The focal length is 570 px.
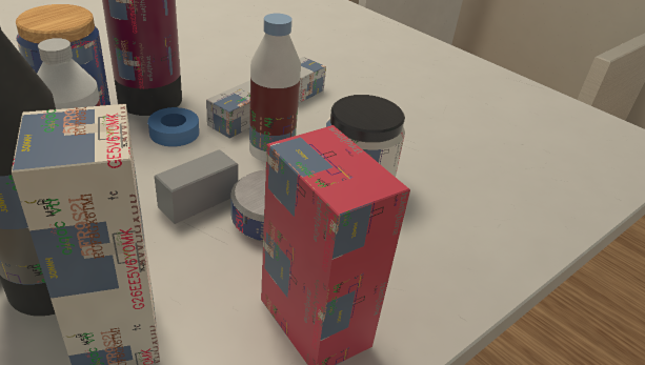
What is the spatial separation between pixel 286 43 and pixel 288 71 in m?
0.028

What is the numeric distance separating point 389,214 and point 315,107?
43.4cm

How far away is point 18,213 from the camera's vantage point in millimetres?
400

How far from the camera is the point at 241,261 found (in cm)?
54.4

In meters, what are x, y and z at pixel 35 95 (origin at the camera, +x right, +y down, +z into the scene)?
(-0.196, -0.060, 0.377)

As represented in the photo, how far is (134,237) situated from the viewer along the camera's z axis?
360 mm

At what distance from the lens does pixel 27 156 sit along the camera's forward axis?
31.8 cm

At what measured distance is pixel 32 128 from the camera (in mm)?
341

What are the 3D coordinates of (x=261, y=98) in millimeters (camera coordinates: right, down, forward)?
(-68, -93, 631)

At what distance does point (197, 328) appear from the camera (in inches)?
18.72

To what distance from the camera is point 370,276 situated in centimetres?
41.3

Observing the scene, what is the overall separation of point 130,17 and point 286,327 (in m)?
0.415

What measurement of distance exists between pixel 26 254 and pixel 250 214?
20.6 centimetres

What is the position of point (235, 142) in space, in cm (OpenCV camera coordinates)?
(-10.9, -5.0, 70.8)

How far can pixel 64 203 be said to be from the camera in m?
0.329

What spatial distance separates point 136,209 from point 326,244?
124 millimetres

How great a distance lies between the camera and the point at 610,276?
1879 mm
